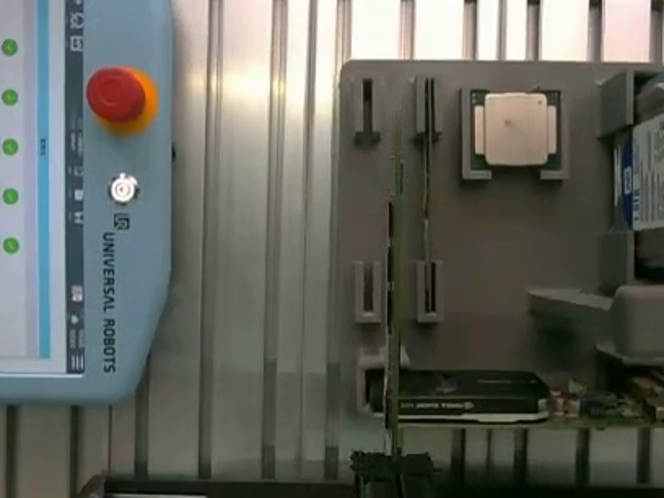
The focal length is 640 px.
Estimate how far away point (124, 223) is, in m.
0.361
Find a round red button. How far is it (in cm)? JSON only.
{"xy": [116, 95], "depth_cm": 33.8}
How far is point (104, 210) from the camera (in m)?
0.360
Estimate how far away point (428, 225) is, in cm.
38.8
